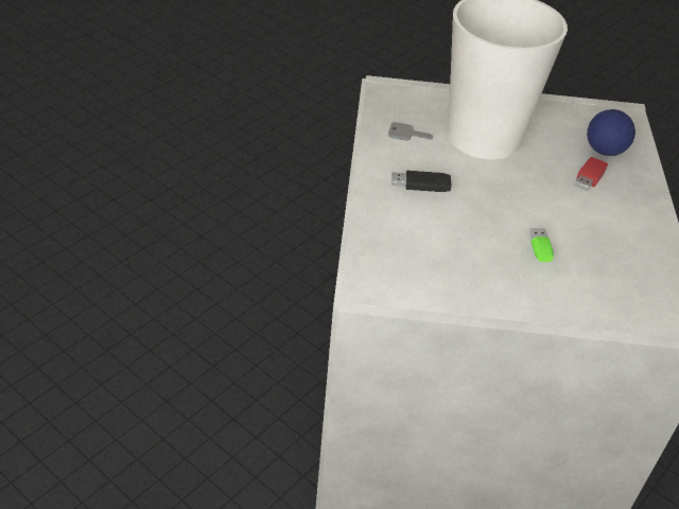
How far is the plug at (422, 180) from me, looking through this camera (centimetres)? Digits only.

70.3

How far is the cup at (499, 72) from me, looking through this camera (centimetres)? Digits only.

67.4

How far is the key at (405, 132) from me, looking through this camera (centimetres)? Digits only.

75.9

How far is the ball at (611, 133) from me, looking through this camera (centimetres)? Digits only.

73.0

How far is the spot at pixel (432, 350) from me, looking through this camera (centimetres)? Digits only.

62.3

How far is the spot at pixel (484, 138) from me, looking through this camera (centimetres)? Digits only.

72.6

